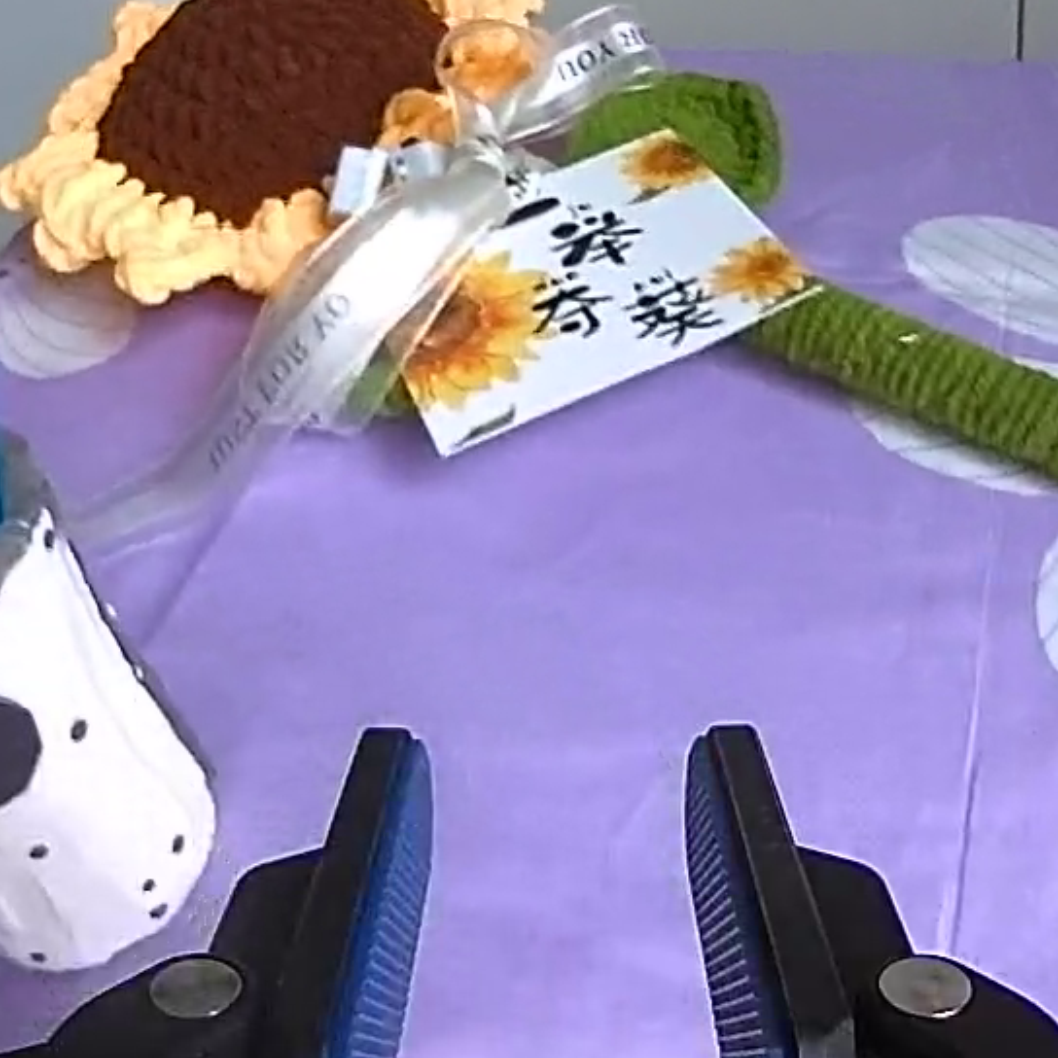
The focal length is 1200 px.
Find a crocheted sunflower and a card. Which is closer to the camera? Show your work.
Crocheted sunflower: at (177, 170), depth ≈ 37.4 cm
Card: at (631, 257), depth ≈ 32.7 cm
Compare the depths: 32.7 < 37.4
Closer to the camera: card
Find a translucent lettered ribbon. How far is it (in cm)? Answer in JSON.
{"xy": [329, 345], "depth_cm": 30.4}
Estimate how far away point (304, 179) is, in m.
0.372
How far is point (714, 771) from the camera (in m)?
0.107
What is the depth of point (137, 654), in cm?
28.2
